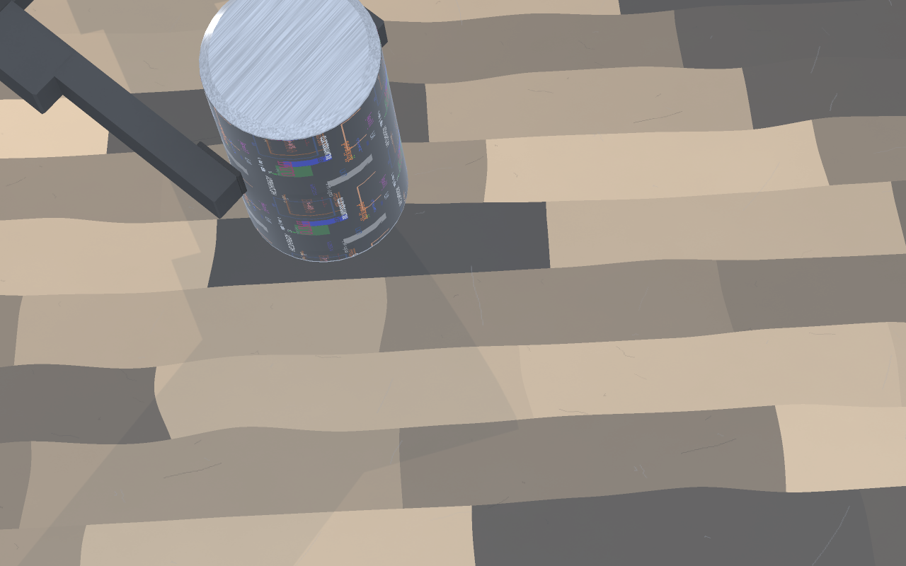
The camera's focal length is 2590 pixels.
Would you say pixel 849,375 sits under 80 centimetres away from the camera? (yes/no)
no

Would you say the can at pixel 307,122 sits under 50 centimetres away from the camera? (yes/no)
no

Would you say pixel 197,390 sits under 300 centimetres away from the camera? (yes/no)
yes

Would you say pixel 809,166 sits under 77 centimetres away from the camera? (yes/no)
no

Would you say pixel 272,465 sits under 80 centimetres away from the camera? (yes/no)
no

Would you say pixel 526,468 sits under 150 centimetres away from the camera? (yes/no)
yes

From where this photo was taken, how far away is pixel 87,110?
99.6 centimetres

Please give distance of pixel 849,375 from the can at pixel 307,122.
33.3 centimetres

